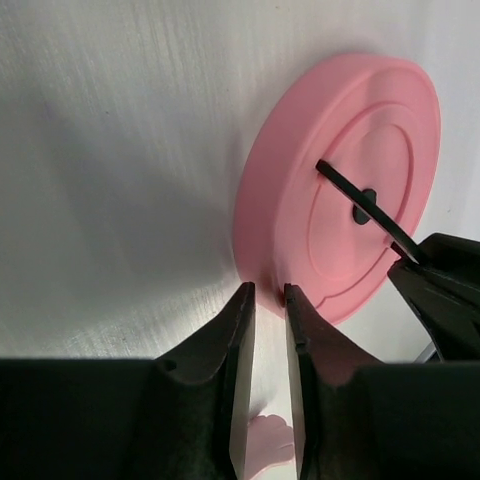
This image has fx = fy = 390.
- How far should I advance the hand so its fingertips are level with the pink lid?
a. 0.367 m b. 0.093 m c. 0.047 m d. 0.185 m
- c
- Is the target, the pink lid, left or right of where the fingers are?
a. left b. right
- b
